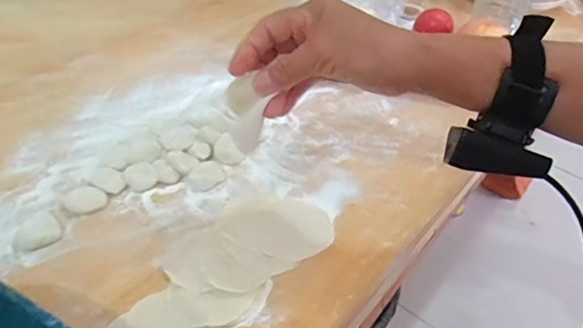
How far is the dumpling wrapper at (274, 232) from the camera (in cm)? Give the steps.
Endpoints: (217, 217), (334, 237)
True size: about 10.1 cm
Size in the image = sqrt((334 - 217)^2 + (237 - 217)^2) = 119 px
Focal length: about 520 px
Distance = focal length * true size / size in the image = 520 * 10.1 / 119 = 44.1 cm
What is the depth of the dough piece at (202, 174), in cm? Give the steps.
Endpoints: (192, 188), (221, 165)
True size: about 3.5 cm
Size in the image = sqrt((221 - 192)^2 + (188 - 165)^2) = 37 px
Distance = focal length * true size / size in the image = 520 * 3.5 / 37 = 49.2 cm
